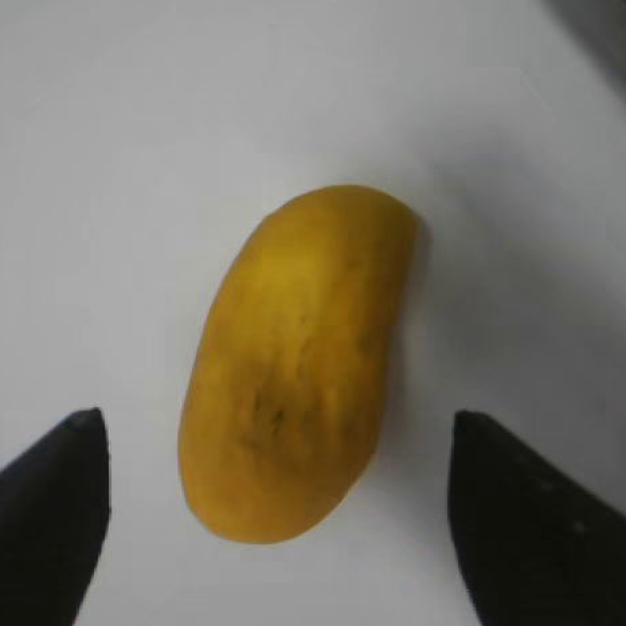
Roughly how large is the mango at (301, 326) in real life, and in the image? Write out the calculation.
True size ≈ 11.6 cm
Endpoints: (253, 542), (334, 186)
Apparent size = √((334 - 253)² + (542 - 186)²) = 365 px
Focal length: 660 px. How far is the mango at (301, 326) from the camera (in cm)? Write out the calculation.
Distance = focal length × true size / apparent size = 660 × 11.6 / 365 = 21.0 cm
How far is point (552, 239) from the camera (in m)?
0.226
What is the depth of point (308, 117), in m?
0.243
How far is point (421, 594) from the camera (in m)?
0.238
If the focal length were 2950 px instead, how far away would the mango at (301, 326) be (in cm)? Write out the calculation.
Distance = focal length × true size / apparent size = 2950 × 11.6 / 365 = 93.8 cm
